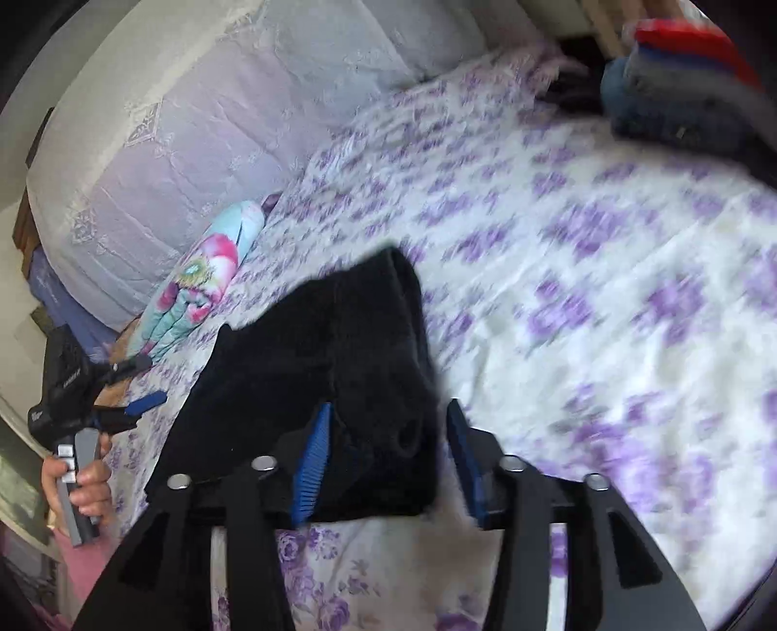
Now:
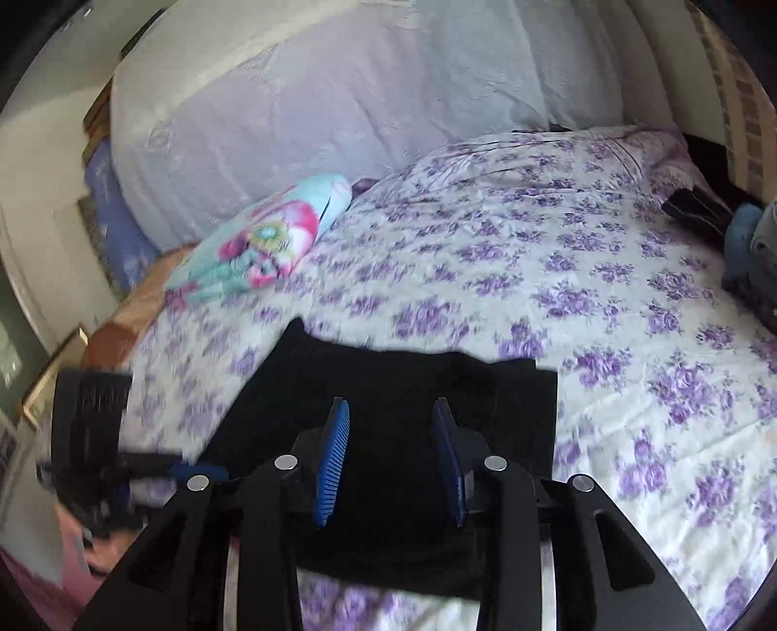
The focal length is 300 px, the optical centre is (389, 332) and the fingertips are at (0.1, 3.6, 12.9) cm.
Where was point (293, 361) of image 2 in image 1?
[222, 355]
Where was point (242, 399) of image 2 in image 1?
[188, 405]
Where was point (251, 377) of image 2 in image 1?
[193, 385]
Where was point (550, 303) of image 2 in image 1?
[429, 216]
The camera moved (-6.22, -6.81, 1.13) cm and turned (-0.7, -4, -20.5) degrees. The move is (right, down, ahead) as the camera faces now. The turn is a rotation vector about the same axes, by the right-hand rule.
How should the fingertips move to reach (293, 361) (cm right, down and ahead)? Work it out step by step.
Same point in image 1: (222, 355)
Lens distortion: too large to triangulate
Depth ≈ 30.2 cm
Right of the camera ≈ -10.1 cm
Down from the camera ≈ 3.1 cm
From the fingertips = (right, down, depth) − fingertips = (-10.1, 3.1, 30.2) − (0.1, 3.6, 12.9) = (-10.2, -0.5, 17.3) cm
If I closed now, would that point be between the fingertips? no
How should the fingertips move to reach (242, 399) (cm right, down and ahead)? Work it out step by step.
Same point in image 1: (188, 405)
Lens distortion: too large to triangulate
Depth ≈ 28.0 cm
Right of the camera ≈ -15.3 cm
Down from the camera ≈ 7.0 cm
From the fingertips = (right, down, depth) − fingertips = (-15.3, 7.0, 28.0) − (0.1, 3.6, 12.9) = (-15.4, 3.4, 15.1) cm
If I closed now, would that point be between the fingertips? no
